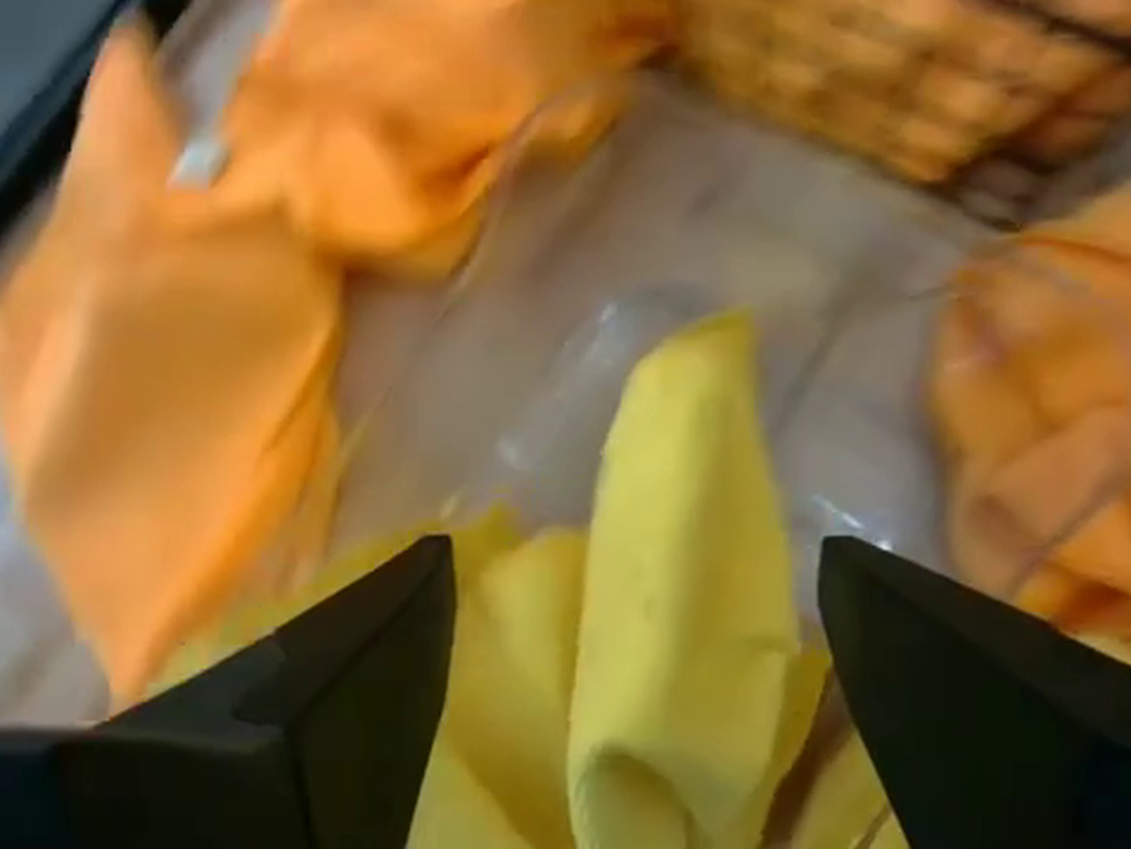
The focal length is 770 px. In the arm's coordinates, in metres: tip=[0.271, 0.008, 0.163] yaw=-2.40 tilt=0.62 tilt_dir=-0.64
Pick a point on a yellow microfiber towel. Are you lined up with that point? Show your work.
Yellow microfiber towel: at (636, 677)
Going straight down, the gripper lands at: (659, 600)
Error right in the picture ≈ -0.006 m
Error up in the picture ≈ -0.019 m
Picture right, in the arm's axes = (cos(yaw), sin(yaw)) = (cos(-2.40), sin(-2.40)) = (-0.737, -0.675)
Picture up, in the arm's axes = (-sin(yaw), cos(yaw)) = (0.675, -0.737)
Move = error right × picture right + error up × picture up = -0.006 × (-0.737, -0.675) + (-0.019) × (0.675, -0.737) = (-0.008, 0.018) m
New position = tip + move = (0.271, 0.008) + (-0.008, 0.018) = (0.263, 0.026) m
Length of the move = √((-0.008)² + 0.018²) = 0.01970 m
Lined up (within 0.02 m)? 0.01970 < 0.02, so yes
